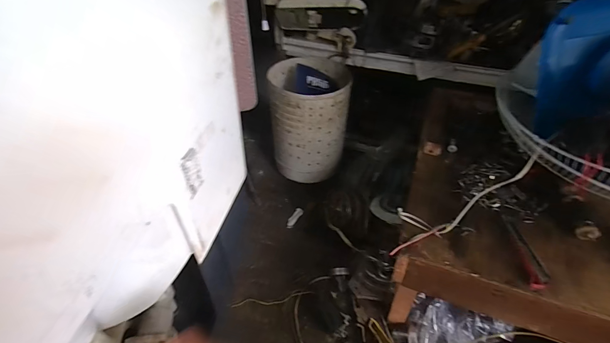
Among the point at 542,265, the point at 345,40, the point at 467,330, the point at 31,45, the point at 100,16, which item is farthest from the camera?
the point at 345,40

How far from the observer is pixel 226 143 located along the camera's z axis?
52.8 cm

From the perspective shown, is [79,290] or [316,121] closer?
[79,290]

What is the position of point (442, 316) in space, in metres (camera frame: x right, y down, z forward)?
(0.314, 0.331, 0.707)

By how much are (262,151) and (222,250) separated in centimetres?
76.9

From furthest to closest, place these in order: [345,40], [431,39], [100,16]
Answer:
[345,40] → [431,39] → [100,16]

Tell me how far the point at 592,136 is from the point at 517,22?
0.506 meters

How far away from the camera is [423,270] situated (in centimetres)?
54.7

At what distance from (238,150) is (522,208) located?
0.570m

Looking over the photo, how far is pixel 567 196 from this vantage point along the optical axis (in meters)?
0.604

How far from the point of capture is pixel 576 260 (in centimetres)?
52.7

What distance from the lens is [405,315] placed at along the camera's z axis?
2.290 ft

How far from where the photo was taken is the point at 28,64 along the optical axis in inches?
7.76

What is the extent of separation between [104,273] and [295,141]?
718 millimetres

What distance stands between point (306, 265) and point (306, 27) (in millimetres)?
727

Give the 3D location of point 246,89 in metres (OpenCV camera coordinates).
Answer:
(-0.161, -0.225, 0.845)

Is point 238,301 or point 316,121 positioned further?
point 316,121

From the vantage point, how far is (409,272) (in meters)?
0.573

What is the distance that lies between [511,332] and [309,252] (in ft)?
1.714

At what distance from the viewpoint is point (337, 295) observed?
0.819 meters

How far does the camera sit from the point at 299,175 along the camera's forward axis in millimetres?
1047

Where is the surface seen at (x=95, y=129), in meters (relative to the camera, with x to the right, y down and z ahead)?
(-0.174, -0.035, 0.257)

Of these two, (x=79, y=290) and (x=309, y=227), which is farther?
(x=309, y=227)
